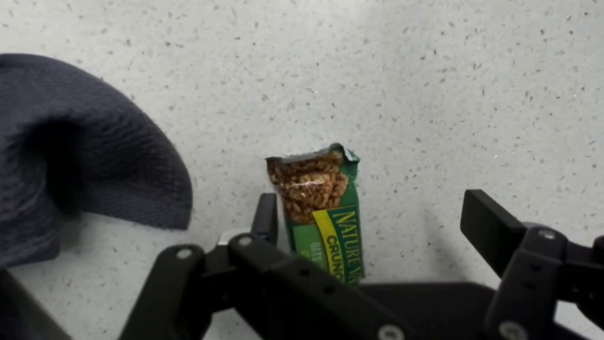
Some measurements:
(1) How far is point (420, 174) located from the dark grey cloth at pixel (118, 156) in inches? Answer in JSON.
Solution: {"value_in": 6}
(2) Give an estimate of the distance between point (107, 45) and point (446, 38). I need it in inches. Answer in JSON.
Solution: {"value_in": 7}
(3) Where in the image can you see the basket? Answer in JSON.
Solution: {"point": null}
